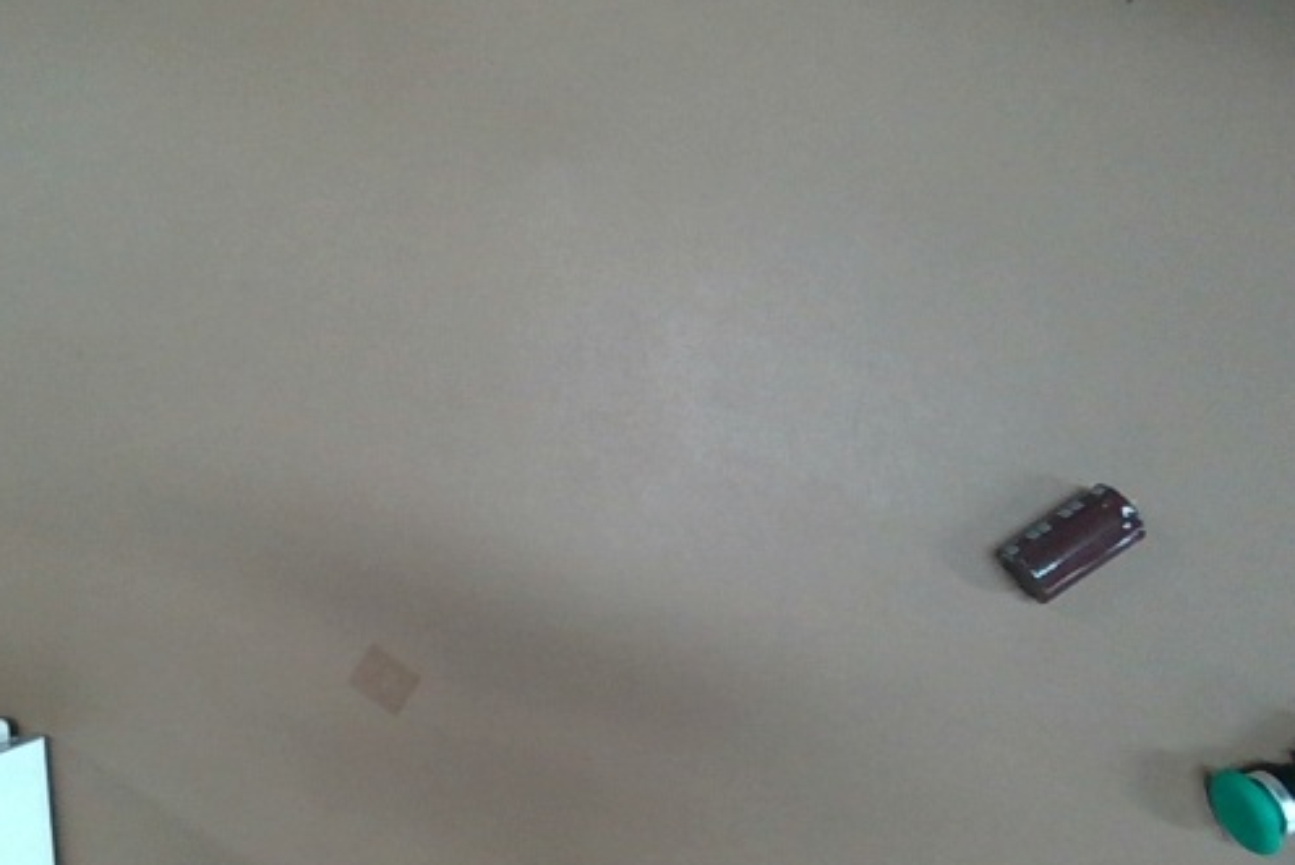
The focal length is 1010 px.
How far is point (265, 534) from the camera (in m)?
0.495
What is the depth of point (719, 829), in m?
0.483
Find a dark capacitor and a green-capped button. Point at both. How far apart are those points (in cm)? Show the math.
Dark capacitor: pixel (1095, 523), depth ≈ 42.9 cm
Green-capped button: pixel (1251, 816), depth ≈ 43.4 cm
Gap in the image plane ≈ 14.5 cm
Depth gap = 43.4 − 42.9 = 0.5 cm
Total distance = √(gap in the image plane² + depth gap²) = √(14.5² + 0.5²) = 14.5 cm
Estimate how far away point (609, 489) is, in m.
0.475
